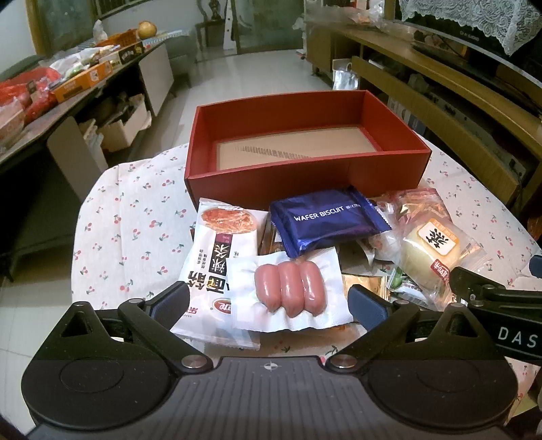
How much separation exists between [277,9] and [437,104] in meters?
2.341

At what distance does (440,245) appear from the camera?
7.15 inches

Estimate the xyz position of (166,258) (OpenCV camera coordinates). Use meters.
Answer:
(-0.115, 0.035, 0.262)

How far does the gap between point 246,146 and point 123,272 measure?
25.6cm

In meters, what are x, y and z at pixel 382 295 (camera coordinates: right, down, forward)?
(0.103, 0.063, 0.211)

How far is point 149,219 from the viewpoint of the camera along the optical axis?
11.89 inches

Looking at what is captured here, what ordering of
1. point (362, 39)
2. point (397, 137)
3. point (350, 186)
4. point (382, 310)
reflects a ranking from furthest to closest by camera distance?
point (362, 39) > point (397, 137) > point (350, 186) > point (382, 310)

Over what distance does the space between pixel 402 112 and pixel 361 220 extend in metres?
0.629

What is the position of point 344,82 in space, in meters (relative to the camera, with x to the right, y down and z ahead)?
(0.296, -0.583, 0.870)

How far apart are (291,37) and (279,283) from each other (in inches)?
106.02

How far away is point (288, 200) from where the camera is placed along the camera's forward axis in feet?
0.824

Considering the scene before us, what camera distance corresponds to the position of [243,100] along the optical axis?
1.159 ft

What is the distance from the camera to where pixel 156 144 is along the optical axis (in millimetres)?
972

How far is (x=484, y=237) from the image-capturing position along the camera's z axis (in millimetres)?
245

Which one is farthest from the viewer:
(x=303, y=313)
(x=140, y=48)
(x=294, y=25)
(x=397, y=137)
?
(x=294, y=25)

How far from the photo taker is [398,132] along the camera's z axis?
303 millimetres

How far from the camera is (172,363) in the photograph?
57 mm

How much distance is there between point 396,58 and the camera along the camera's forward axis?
44.1 cm

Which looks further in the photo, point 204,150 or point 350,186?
point 204,150

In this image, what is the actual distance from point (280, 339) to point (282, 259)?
7.0cm

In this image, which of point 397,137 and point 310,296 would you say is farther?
point 397,137

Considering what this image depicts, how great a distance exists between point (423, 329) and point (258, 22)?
2781mm

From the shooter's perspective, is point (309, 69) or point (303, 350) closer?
point (303, 350)
